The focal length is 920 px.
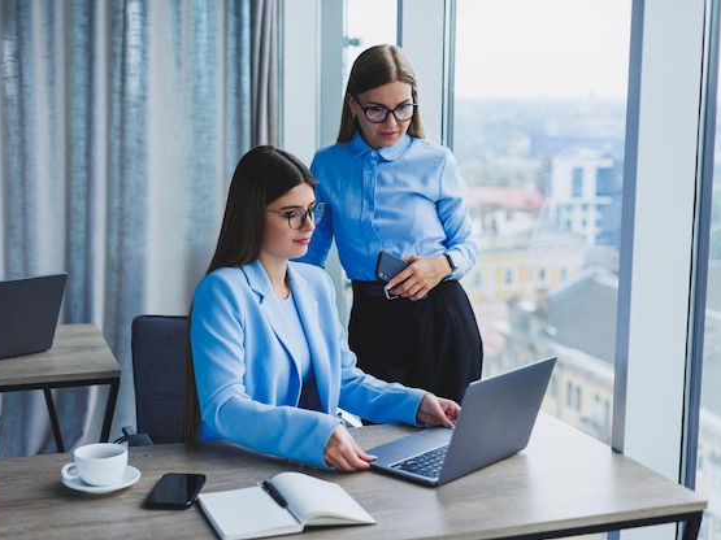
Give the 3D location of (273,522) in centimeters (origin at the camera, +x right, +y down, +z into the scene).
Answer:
(-14, 39, 144)

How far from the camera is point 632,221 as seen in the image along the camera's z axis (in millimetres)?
1885

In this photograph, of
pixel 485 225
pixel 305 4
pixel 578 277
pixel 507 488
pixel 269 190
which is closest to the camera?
pixel 507 488

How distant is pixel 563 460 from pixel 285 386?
1.94 ft

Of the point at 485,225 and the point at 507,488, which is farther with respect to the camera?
the point at 485,225

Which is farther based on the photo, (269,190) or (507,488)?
(269,190)

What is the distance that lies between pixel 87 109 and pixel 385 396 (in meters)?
2.57

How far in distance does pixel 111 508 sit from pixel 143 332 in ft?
5.23

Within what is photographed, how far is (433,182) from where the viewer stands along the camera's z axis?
2.48 metres

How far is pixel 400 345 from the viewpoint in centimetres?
244

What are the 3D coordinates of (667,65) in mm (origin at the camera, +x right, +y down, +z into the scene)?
(617, -411, 1857)

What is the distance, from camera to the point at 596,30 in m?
2.38

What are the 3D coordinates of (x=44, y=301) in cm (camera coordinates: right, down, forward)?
(-99, 10, 288)

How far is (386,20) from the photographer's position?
3.60 metres

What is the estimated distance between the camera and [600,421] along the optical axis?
2.36 meters

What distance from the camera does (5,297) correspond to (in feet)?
9.02

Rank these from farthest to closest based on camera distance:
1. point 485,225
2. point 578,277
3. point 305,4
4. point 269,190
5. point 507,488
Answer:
point 305,4
point 485,225
point 578,277
point 269,190
point 507,488

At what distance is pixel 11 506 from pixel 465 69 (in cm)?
221

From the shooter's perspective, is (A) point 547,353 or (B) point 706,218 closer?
(B) point 706,218

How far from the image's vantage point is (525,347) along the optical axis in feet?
9.24

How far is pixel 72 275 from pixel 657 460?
9.47 ft

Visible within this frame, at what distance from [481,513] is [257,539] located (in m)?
0.37

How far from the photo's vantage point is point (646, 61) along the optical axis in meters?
1.84
